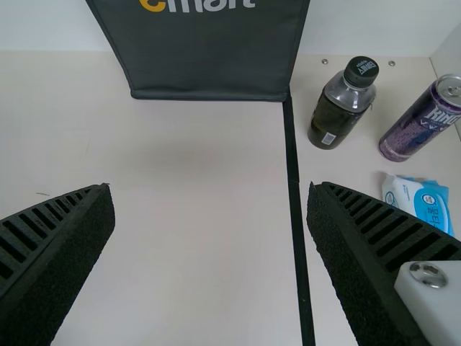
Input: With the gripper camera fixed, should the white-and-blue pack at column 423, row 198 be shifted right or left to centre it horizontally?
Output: left
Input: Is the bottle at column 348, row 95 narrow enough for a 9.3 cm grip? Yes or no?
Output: yes
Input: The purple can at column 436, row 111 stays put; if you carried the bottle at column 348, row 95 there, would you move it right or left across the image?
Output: right
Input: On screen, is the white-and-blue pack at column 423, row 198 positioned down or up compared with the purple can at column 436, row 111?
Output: down
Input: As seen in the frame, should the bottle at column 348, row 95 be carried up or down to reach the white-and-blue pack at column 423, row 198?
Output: down
